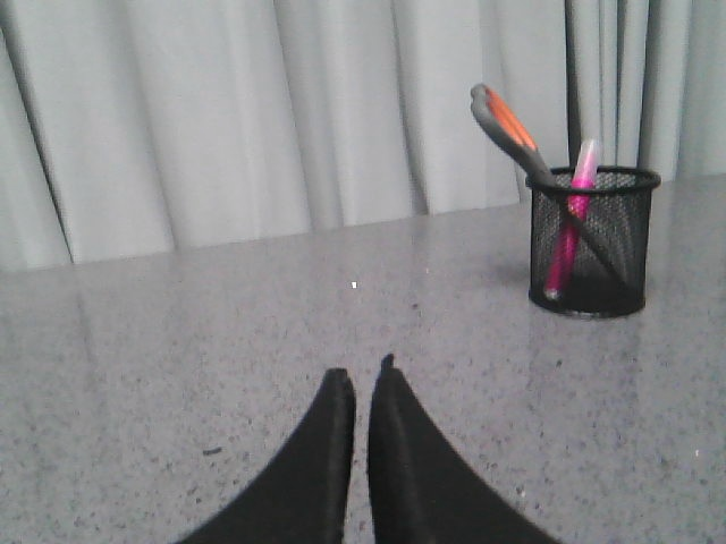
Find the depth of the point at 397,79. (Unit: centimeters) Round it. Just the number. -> 68
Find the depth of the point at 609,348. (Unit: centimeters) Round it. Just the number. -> 35
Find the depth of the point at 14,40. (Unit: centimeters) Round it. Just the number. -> 55
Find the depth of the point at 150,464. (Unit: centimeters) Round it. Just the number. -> 28
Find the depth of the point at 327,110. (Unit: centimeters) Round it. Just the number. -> 67
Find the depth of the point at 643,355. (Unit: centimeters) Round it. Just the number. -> 34
